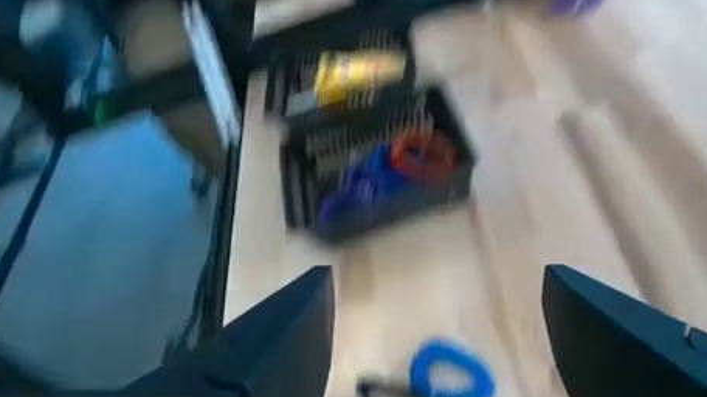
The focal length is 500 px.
Could you work out how far sideways the hand has to go to line up with the tray at (320,149)? Roughly is fine. Write numbers in words. Answer: Eighty-six millimetres left
Can you tell how far the tray at (320,149) is from the camera? Roughly is fine. Write numbers in words. Answer: Four hundred sixty-nine millimetres
